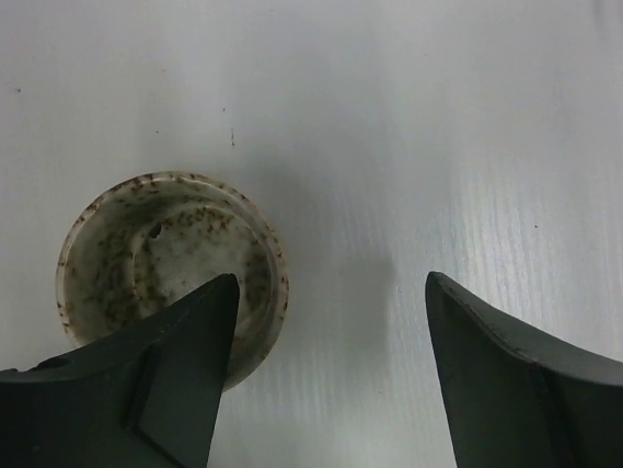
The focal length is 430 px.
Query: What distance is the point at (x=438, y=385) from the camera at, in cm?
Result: 17.4 cm
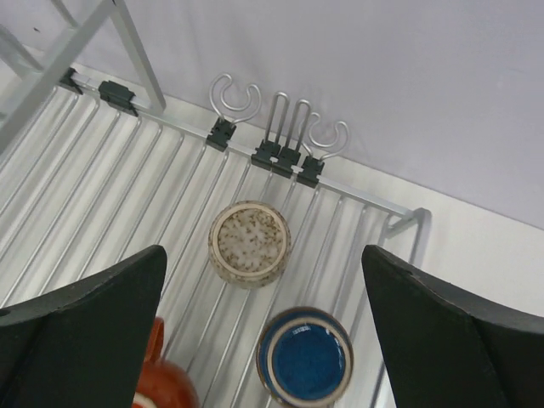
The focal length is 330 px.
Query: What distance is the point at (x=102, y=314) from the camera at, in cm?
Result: 9.3 cm
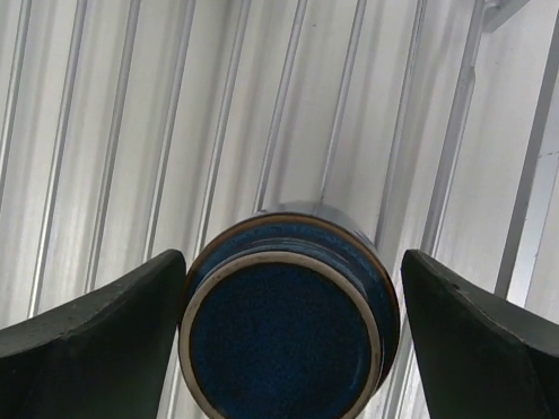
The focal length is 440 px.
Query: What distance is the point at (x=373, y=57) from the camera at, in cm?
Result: 22.2 cm
